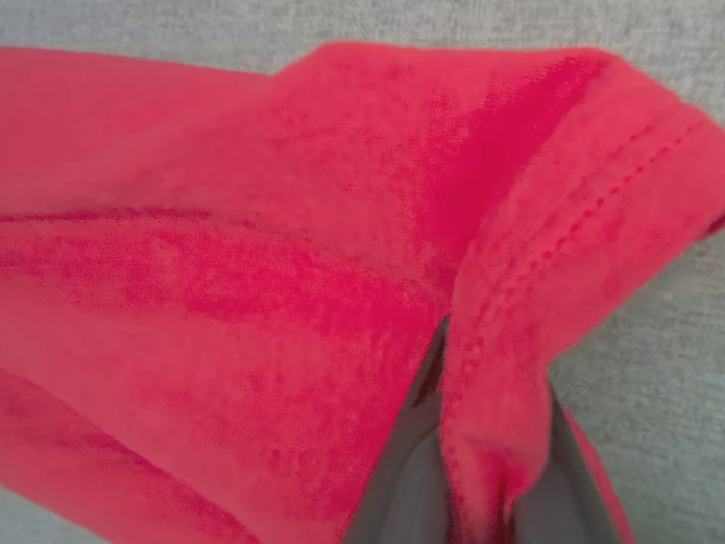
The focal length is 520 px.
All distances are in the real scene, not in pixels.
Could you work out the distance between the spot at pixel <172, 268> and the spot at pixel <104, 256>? Roughly 0.026 metres
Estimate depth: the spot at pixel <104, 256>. Roughly 0.159 metres
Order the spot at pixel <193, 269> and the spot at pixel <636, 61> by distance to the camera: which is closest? The spot at pixel <636, 61>
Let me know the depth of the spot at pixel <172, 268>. Roughly 0.146 metres
